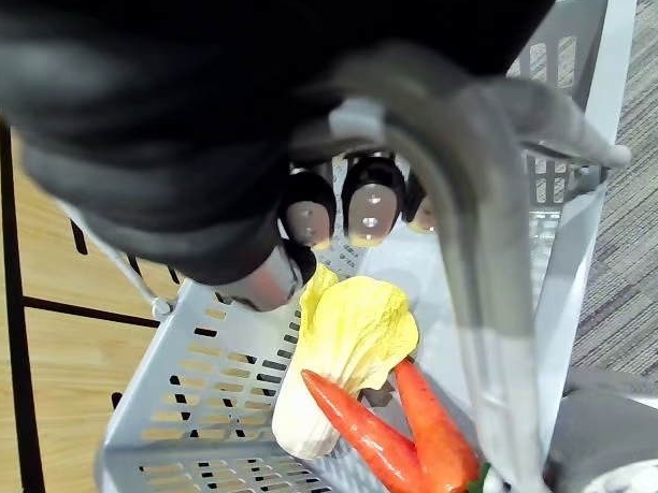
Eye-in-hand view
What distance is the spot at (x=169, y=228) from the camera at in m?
~0.061 m
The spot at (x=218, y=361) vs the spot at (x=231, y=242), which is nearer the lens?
the spot at (x=231, y=242)
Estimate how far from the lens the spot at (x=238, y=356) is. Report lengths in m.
~0.286 m
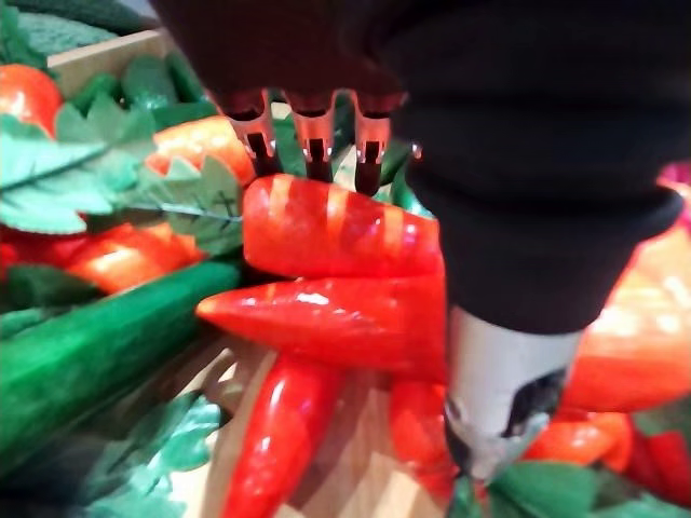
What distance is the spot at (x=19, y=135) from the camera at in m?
~0.118 m
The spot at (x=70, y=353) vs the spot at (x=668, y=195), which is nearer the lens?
the spot at (x=668, y=195)
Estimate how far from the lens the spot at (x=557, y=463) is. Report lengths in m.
~0.107 m
